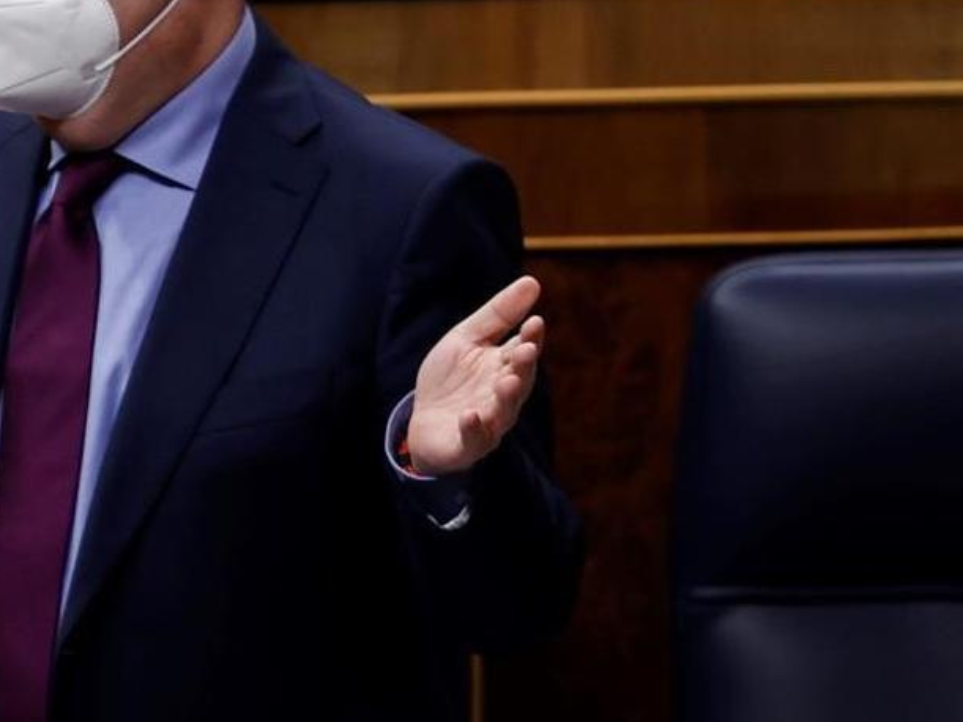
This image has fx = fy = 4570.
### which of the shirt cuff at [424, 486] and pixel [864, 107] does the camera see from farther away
Pixel [864, 107], by depth.

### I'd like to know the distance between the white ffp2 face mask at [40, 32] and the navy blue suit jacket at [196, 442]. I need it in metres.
Roughly 0.27 m.

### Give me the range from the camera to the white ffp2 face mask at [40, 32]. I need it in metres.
Maybe 2.75 m.

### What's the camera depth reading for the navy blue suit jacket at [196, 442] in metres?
Roughly 2.68 m from the viewpoint.

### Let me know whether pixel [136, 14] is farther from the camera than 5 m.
No.

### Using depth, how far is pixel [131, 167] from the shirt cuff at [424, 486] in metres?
roughly 0.34 m

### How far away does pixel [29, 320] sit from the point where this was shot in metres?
Roughly 2.79 m.

